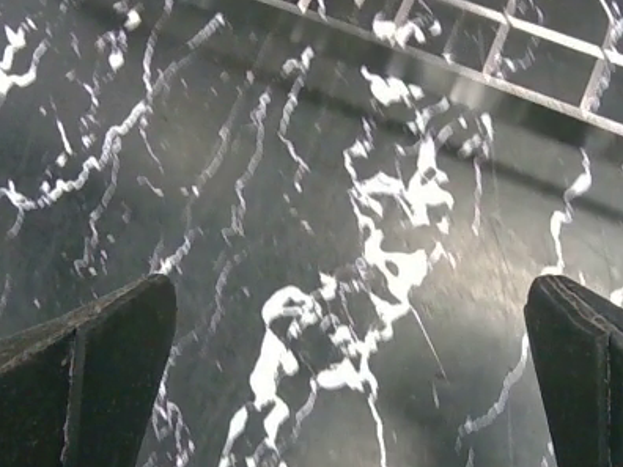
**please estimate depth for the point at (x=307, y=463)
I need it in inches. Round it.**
10 in, roughly.

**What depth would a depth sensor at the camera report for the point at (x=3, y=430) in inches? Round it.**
It's 3 in away.

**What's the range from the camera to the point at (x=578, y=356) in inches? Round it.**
About 4 in from the camera.

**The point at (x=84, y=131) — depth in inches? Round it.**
Looks like 12 in.

